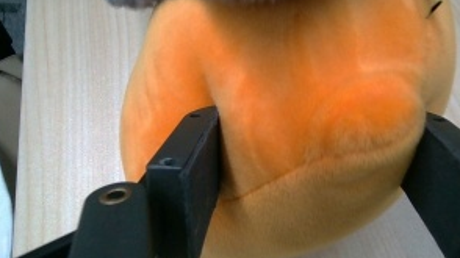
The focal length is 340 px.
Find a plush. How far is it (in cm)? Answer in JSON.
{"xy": [299, 39], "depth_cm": 7.9}
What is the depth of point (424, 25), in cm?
8.5
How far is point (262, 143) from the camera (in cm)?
8.0
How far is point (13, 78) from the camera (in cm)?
28.0
